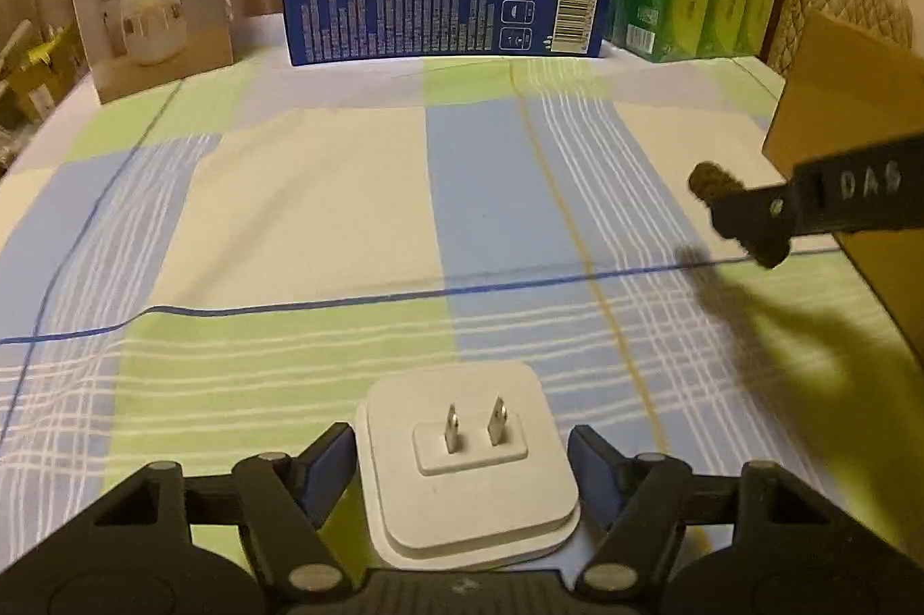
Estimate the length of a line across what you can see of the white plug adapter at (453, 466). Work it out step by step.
Real size ≈ 5.7 cm
Opposite edges: (361, 479), (565, 452)
Apparent size = √((565 - 361)² + (479 - 452)²) = 206 px
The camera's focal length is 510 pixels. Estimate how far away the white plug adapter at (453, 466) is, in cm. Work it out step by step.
Depth = focal length · real size / apparent size = 510 · 5.7 / 206 = 14.1 cm
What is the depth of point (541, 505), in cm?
12.5
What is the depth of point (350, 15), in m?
0.350
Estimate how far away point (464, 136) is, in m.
0.306
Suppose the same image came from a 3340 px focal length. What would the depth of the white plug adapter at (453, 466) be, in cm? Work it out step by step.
Depth = focal length · real size / apparent size = 3340 · 5.7 / 206 = 92.4 cm
